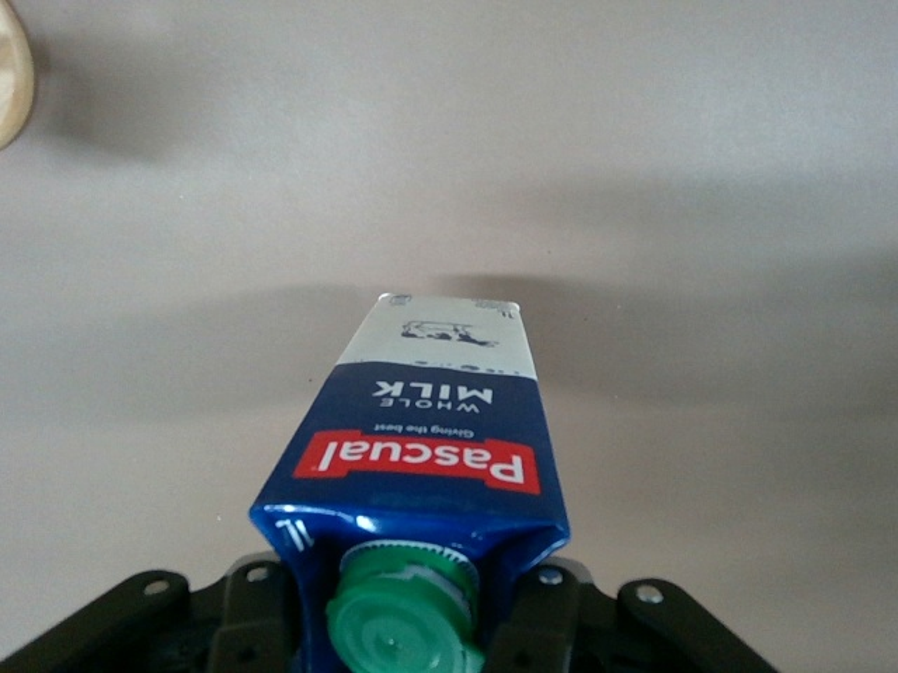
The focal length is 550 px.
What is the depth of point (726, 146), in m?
0.372
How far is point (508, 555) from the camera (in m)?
0.121
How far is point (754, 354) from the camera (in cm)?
41.8
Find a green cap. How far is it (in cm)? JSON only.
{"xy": [403, 606], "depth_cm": 11.1}
